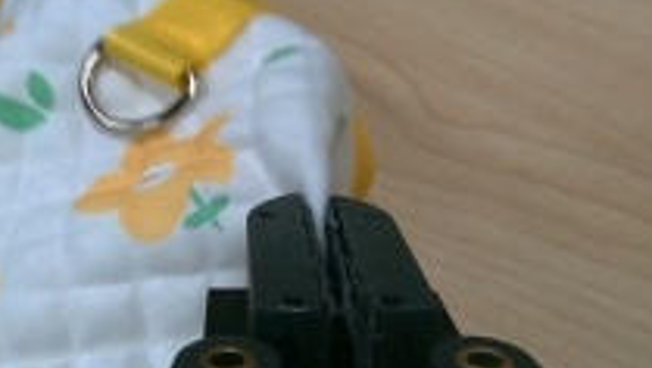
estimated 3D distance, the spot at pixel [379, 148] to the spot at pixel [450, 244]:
1.5 in
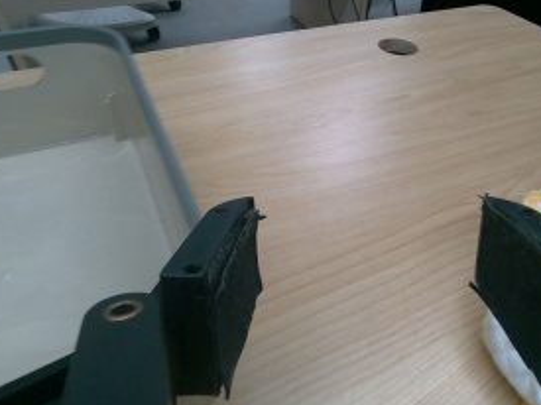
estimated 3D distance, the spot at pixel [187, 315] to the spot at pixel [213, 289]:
0.2 in
